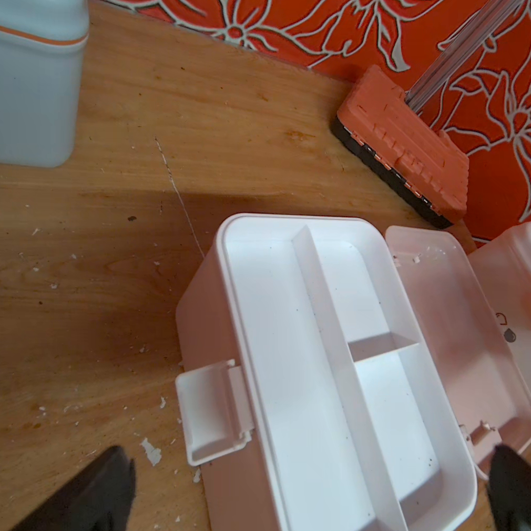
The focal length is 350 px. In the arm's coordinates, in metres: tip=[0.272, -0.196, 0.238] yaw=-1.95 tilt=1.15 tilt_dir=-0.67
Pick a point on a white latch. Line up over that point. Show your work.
White latch: pixel (213, 401)
Where the gripper would land: (144, 497)
Gap right in the image ≈ 0.006 m
Gap up in the image ≈ 0.040 m
Image right, in the arm's axes = (cos(yaw), sin(yaw)) = (cos(-1.95), sin(-1.95)) = (-0.370, -0.929)
Image up, in the arm's axes = (-sin(yaw), cos(yaw)) = (0.929, -0.370)
Move = gap right × image right + gap up × image up = 0.006 × (-0.370, -0.929) + 0.040 × (0.929, -0.370) = (0.035, -0.020) m
New position = tip + move = (0.272, -0.196) + (0.035, -0.020) = (0.307, -0.216) m
Distance to move = √(0.035² + (-0.020)²) = 0.040 m
Lined up to begin with (within 0.02 m)? 0.040 ≥ 0.02, so no
